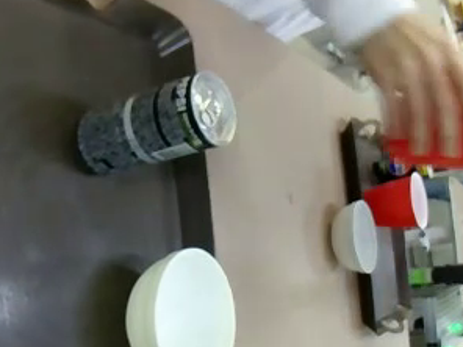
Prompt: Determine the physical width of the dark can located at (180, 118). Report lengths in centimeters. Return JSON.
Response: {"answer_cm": 5}

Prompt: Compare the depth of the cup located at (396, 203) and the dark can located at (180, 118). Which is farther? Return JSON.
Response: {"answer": "cup"}

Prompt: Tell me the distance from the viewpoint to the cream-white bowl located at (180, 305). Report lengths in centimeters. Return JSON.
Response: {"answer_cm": 42}

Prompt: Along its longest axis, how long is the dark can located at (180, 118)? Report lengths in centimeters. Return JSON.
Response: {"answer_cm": 12}

